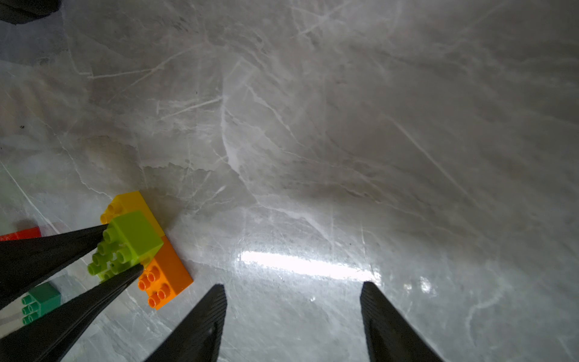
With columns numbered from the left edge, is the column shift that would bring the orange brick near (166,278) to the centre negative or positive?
positive
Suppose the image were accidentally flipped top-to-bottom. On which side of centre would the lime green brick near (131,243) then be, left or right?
left
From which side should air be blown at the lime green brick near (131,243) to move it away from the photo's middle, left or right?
right
